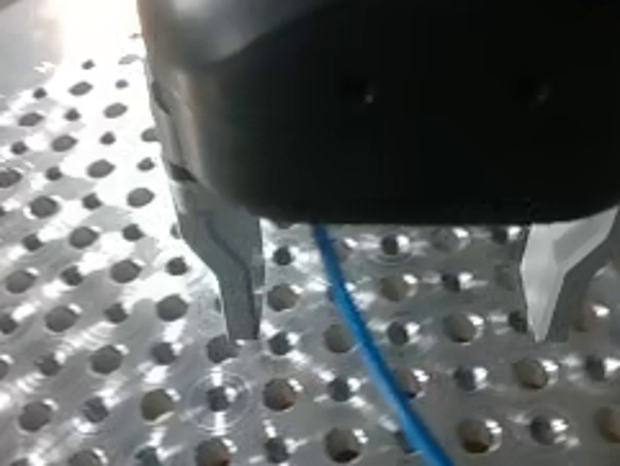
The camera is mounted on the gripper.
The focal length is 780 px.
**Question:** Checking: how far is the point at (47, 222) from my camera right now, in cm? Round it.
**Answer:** 23 centimeters from the camera.

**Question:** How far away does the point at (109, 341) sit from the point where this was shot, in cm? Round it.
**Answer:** 19 centimeters or so.

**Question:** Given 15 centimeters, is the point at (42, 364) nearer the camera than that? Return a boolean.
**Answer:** false

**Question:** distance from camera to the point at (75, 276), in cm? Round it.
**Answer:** About 21 centimeters from the camera.

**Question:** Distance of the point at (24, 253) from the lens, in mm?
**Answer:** It's 219 millimeters away.

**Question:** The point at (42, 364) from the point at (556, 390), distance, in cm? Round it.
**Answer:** approx 12 centimeters

